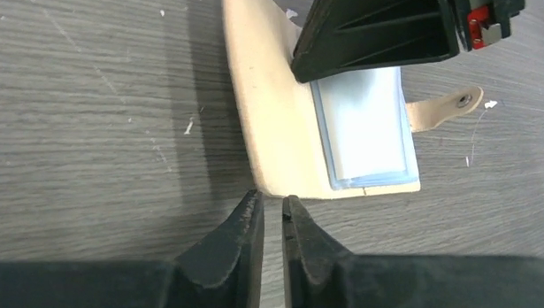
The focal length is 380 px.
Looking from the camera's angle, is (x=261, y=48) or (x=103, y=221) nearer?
(x=103, y=221)

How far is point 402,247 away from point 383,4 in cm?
14.2

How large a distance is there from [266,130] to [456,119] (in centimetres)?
21.8

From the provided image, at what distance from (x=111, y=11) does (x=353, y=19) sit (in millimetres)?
106

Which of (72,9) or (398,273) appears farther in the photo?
(72,9)

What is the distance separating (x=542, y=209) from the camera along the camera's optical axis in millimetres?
356

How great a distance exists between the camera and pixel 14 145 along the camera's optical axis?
0.133 m

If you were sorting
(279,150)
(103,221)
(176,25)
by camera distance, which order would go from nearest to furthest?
(103,221) < (279,150) < (176,25)

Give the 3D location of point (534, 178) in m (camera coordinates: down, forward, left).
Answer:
(0.024, 0.365, -0.256)

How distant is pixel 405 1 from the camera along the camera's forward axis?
0.522 feet

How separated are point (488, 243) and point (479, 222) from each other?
0.058 feet

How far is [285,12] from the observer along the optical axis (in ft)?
0.750

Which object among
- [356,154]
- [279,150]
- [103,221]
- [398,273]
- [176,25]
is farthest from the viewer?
[356,154]

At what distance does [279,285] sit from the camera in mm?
176

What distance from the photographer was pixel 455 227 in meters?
0.267

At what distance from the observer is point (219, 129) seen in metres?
0.181

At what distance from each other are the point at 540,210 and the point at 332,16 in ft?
1.034

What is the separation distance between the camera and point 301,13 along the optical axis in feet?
0.778

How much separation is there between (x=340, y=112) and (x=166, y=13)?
4.01 inches

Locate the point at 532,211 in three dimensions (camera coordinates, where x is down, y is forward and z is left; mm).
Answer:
(52, 344, -240)

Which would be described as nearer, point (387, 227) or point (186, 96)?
point (186, 96)

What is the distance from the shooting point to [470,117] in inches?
12.81

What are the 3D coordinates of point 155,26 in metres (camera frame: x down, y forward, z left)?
(-0.059, 0.177, 0.054)
